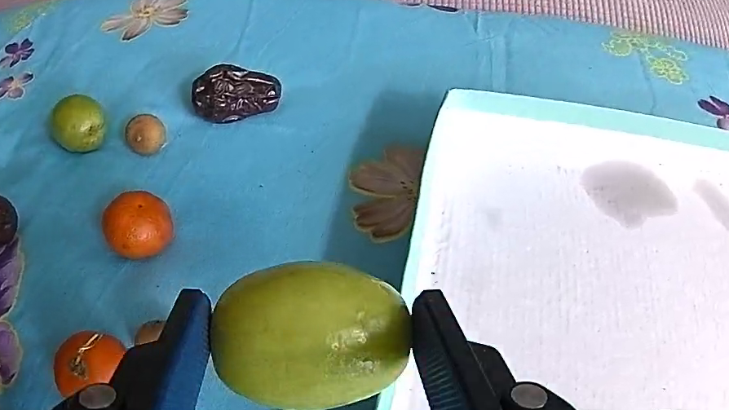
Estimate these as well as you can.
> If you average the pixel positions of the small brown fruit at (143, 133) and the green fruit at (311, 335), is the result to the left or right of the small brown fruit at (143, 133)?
Right
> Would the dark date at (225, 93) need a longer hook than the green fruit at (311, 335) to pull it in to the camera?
Yes
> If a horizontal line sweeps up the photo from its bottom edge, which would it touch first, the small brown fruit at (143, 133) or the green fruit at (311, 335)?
The green fruit
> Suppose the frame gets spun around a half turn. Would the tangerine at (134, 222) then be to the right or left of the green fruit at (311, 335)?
Right
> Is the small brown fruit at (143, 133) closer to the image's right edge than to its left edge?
No
